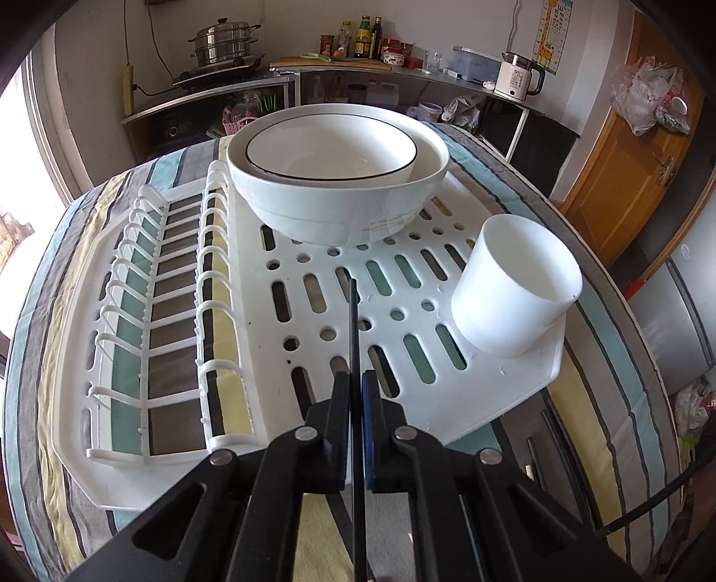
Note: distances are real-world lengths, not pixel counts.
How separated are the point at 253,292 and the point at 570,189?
2.27 meters

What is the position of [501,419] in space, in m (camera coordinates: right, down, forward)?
(0.092, 0.069, 0.144)

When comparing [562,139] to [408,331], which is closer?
[408,331]

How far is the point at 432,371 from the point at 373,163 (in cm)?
15.8

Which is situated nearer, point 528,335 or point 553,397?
point 528,335

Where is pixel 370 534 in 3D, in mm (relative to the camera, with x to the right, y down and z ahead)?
(8, 116, 106)

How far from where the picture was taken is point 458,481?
0.06 m

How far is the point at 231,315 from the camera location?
0.15 meters

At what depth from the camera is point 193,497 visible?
0.05 meters

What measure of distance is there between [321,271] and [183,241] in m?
0.13

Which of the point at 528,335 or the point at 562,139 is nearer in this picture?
the point at 528,335

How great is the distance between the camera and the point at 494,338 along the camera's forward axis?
14.3 centimetres

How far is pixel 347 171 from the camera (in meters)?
0.19

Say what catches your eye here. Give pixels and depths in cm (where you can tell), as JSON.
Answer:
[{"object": "white cup", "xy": [514, 286], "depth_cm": 11.2}, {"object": "thin black chopstick", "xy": [353, 323]}, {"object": "slotted white drying rack", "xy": [506, 385], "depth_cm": 14.2}]

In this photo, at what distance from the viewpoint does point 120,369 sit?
5.00 inches

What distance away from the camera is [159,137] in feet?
2.67

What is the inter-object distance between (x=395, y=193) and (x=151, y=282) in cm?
18.7

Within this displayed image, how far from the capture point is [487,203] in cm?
26.8
